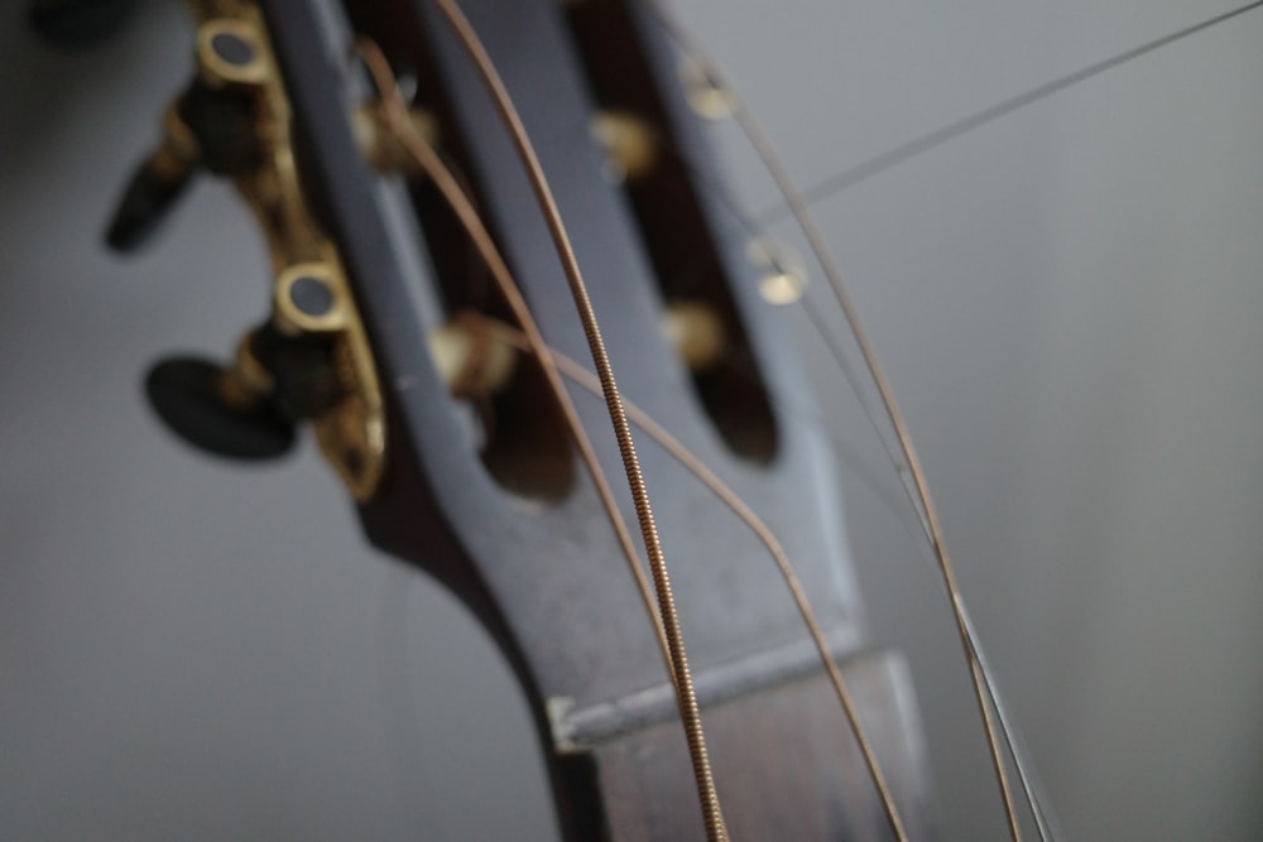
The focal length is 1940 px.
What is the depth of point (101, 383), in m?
0.32
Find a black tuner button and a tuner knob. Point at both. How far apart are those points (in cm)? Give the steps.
Black tuner button: pixel (216, 412), depth ≈ 25.4 cm
Tuner knob: pixel (246, 394), depth ≈ 25.2 cm
Offset in the image plane ≈ 0.5 cm
Depth offset = 25.4 - 25.2 = 0.2 cm
Distance = √(offset in the image plane² + depth offset²) = √(0.5² + 0.2²) = 0.5 cm
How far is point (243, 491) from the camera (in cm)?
33.2
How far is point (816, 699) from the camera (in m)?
0.25
